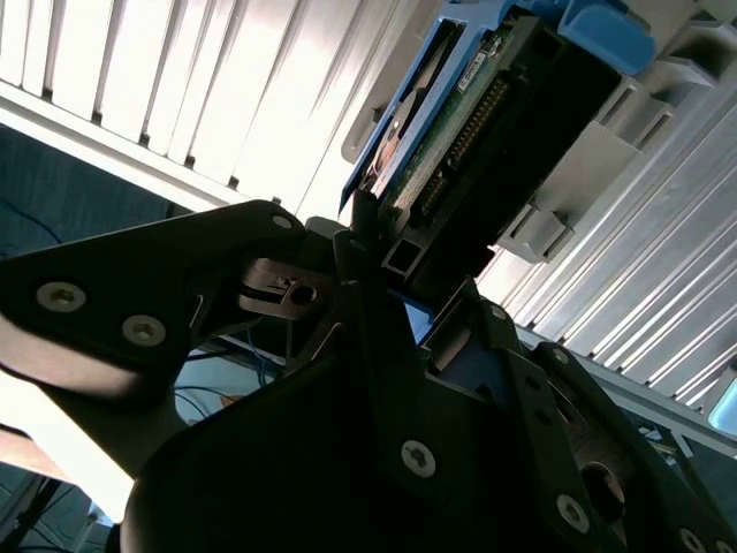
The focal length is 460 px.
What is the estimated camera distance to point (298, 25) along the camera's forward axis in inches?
13.01

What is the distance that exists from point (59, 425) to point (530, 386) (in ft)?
0.28

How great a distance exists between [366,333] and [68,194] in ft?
4.89

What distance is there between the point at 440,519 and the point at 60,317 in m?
0.07

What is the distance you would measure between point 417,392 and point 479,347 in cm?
3.7

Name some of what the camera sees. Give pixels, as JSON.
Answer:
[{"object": "green circuit board", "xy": [443, 126]}]

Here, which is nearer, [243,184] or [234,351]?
[243,184]

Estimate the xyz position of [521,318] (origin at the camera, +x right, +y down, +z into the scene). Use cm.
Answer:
(15.3, 4.5, 45.6)

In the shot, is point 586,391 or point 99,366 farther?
point 586,391

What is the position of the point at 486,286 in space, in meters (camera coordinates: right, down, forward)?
(0.114, 0.012, 0.438)

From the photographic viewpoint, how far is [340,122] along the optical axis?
1.199 feet

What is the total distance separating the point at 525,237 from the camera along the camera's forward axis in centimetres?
39.6

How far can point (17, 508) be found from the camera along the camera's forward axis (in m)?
0.83

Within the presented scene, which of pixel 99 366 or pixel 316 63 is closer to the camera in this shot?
pixel 99 366

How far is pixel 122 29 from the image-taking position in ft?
1.10

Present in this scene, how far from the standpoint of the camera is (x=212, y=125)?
0.37 metres

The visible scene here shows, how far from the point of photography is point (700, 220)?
0.40 metres

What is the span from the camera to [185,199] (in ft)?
1.33
